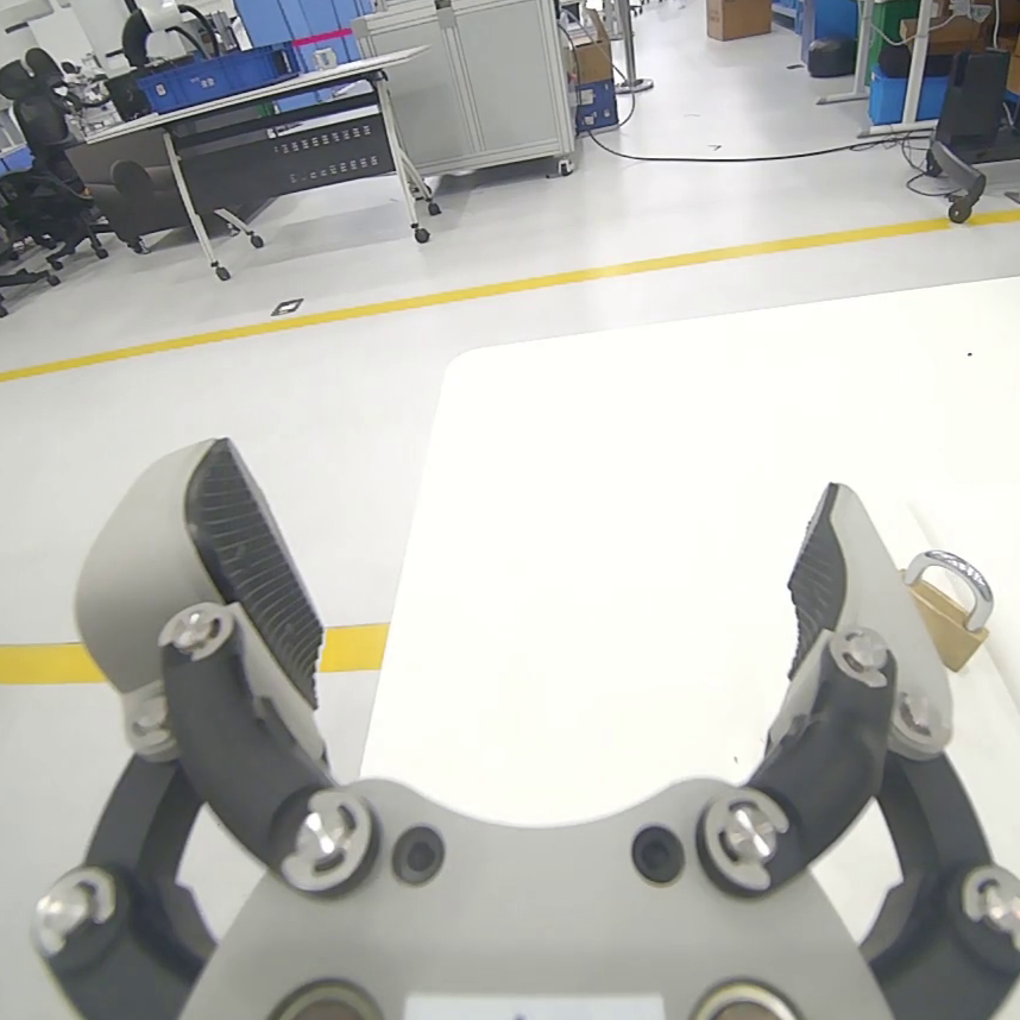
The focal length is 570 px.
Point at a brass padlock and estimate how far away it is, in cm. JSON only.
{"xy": [957, 630], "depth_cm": 25.3}
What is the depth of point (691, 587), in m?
0.32
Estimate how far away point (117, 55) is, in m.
2.86
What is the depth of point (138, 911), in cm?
6.2
